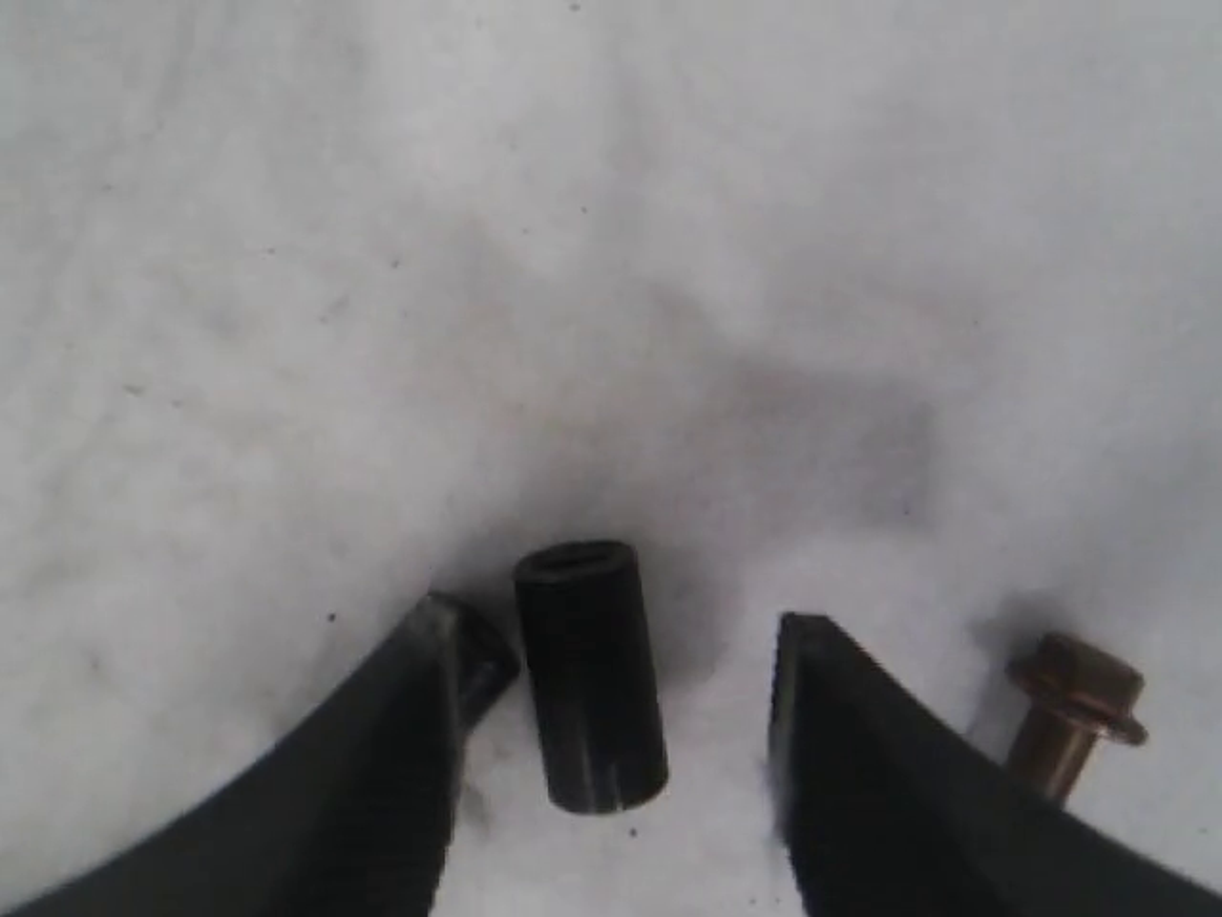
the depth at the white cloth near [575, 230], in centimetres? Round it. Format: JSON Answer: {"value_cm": 14}
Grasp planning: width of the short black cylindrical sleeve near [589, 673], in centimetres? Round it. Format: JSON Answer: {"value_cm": 2}
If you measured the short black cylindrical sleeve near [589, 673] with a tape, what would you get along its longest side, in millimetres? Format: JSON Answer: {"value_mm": 38}
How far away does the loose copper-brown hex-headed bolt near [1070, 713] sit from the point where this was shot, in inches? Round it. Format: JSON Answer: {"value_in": 6}
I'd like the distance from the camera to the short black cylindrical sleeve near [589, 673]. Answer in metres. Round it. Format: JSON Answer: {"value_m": 0.13}
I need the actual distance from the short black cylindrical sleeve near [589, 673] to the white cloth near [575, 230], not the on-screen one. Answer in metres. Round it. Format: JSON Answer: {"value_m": 0.06}
